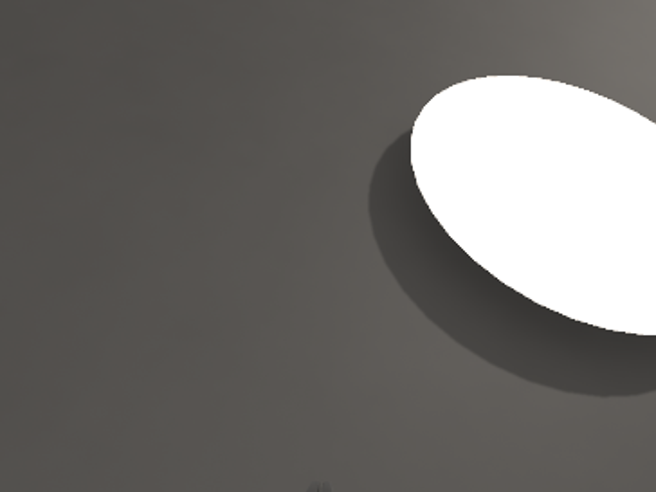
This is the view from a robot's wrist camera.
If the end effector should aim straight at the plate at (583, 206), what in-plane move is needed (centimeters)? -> right by 15.6 centimeters; up by 8.3 centimeters
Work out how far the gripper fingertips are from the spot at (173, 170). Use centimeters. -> 23.3 centimeters
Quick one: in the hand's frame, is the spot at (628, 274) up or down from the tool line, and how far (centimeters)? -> up by 4.1 centimeters
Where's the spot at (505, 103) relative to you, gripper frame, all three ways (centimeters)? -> right by 11.4 centimeters; up by 15.8 centimeters; forward by 27.7 centimeters
